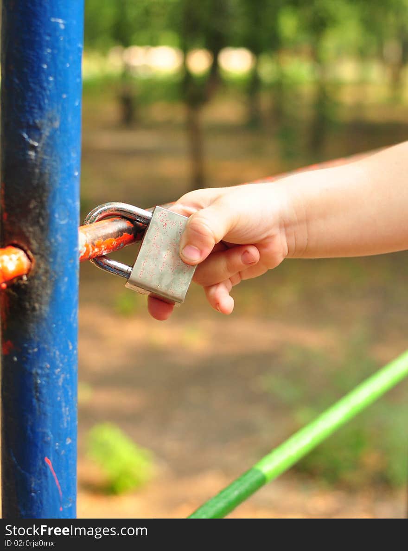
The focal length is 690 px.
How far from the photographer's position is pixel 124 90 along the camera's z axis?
15953 mm

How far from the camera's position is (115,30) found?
1020 cm

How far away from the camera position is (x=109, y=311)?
6.44 m

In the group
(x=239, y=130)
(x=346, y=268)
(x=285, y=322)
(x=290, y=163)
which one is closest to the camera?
(x=285, y=322)

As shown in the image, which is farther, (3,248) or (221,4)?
(221,4)

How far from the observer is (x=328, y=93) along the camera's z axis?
8.92 meters

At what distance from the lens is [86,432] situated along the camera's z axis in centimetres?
451

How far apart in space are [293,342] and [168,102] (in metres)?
6.10

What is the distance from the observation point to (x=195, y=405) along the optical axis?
4766 mm

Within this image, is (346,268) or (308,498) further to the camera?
(346,268)

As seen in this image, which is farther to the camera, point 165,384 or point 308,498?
point 165,384

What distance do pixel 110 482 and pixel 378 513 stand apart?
145cm

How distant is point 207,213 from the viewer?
2.54ft

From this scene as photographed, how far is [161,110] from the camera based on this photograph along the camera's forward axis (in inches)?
690

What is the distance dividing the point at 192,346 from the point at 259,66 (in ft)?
16.6

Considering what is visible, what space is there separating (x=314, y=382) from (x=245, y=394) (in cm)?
49

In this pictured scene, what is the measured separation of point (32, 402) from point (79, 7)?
37 cm

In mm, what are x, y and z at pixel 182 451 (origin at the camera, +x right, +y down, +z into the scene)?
(-129, 1081, 4258)

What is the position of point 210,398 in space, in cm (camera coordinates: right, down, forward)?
(5, 86, 487)

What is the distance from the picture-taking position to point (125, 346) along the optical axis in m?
5.74

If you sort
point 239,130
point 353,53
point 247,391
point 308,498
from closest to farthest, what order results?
point 308,498 → point 247,391 → point 239,130 → point 353,53

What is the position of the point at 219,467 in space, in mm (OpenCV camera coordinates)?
(94, 1125, 4066)

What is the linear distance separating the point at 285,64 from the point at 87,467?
733 cm
